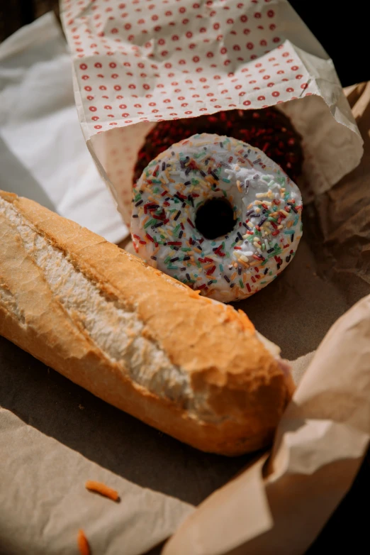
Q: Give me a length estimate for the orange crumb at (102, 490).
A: 1.6 centimeters
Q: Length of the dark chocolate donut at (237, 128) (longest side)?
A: 8.8 centimeters
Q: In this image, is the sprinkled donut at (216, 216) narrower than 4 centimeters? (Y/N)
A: N
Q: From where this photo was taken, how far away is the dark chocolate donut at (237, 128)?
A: 39.6 centimeters
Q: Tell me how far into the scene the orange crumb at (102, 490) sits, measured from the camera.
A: 31.8 centimeters
